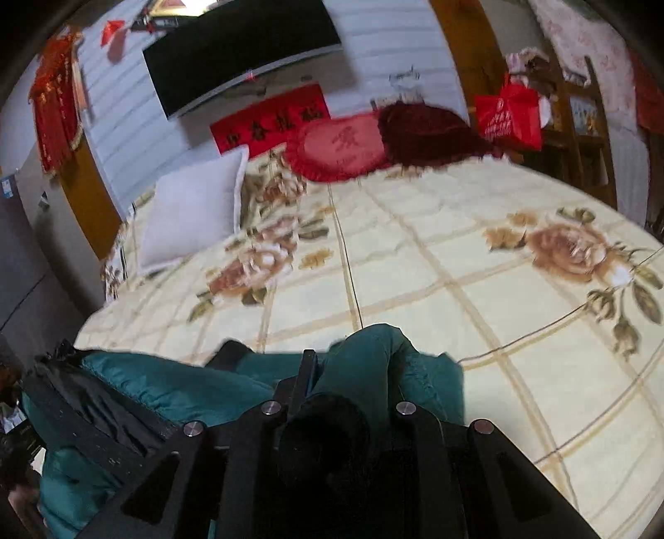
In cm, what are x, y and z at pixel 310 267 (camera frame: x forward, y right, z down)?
(37.7, -3.5, -4.0)

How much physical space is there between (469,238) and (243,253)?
1.418 ft

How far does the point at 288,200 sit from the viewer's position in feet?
2.840

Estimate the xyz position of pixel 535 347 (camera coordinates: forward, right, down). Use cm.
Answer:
(16.0, 16.6, 4.4)

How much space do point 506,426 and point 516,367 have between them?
50 mm

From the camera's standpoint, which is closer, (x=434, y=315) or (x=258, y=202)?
(x=434, y=315)

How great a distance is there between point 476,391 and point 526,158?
1.038 m

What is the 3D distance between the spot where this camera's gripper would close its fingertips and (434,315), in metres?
0.137

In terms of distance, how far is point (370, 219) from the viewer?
0.443 metres

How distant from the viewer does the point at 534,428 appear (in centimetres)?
11.5

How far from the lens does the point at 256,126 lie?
2.874 feet

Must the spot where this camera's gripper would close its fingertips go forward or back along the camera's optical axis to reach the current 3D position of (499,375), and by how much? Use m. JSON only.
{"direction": "forward", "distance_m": 0.029}

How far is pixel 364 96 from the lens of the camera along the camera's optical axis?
0.846 metres

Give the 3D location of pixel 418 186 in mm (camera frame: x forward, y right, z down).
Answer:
(514, 187, -240)

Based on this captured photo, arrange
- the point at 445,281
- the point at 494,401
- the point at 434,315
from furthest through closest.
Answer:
the point at 445,281
the point at 434,315
the point at 494,401

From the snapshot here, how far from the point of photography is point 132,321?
0.467 metres

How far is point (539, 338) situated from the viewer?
0.536ft

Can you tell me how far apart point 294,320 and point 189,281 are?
368mm

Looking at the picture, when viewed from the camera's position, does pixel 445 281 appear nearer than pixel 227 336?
Yes

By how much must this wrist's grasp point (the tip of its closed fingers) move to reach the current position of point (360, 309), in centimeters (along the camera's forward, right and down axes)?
(13.9, 2.6, -2.0)

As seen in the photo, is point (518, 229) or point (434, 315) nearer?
point (434, 315)

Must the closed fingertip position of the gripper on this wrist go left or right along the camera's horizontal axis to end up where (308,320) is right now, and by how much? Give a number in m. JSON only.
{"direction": "left", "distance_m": 0.030}

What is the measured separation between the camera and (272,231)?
1.864 ft

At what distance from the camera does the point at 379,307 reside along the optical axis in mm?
262

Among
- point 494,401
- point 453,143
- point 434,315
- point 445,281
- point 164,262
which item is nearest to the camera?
point 494,401

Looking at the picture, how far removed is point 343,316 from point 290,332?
0.062 meters

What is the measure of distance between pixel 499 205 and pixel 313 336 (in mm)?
372
